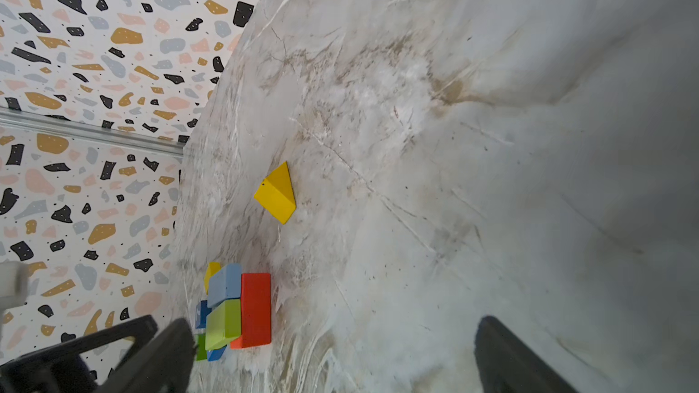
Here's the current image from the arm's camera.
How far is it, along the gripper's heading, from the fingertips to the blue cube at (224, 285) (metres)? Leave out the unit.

0.145

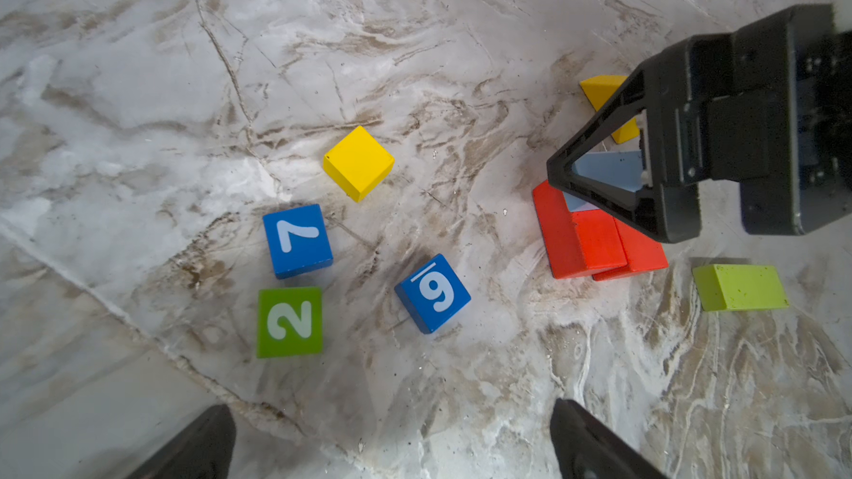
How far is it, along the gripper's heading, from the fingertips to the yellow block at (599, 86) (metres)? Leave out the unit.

0.215

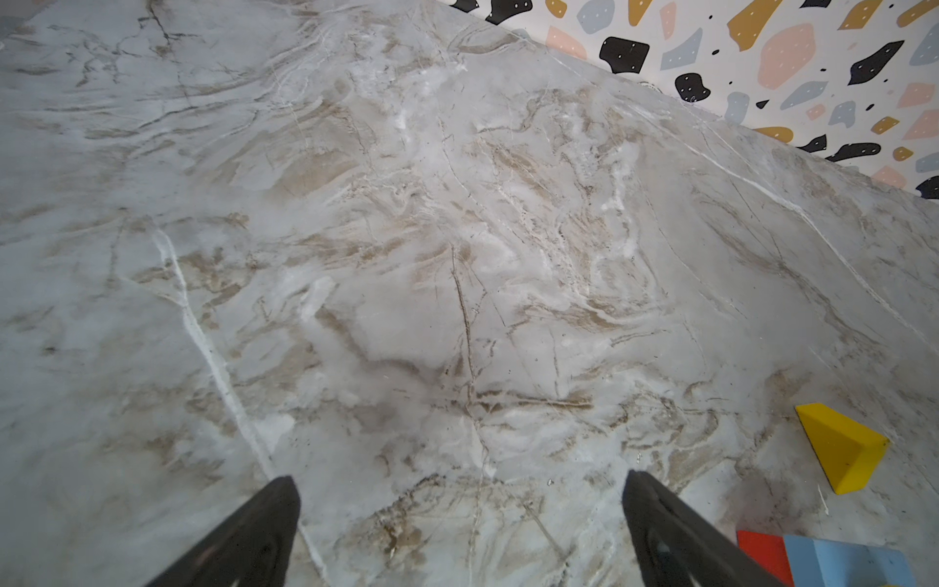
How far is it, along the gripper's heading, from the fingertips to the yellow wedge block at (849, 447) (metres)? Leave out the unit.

0.098

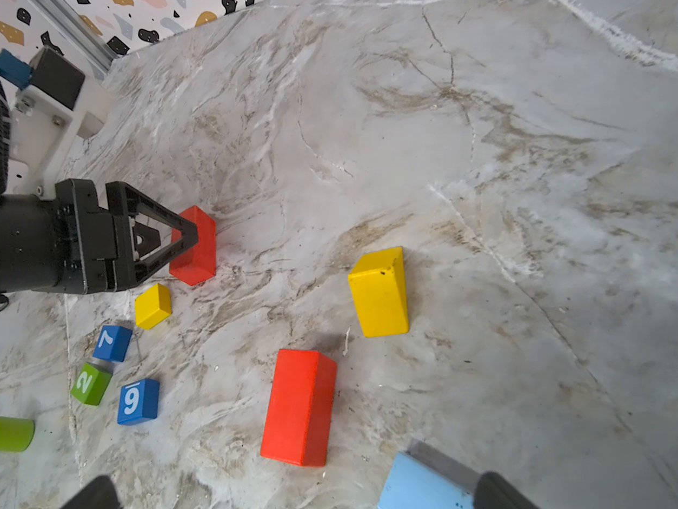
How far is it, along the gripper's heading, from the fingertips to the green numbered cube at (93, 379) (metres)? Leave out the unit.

0.205

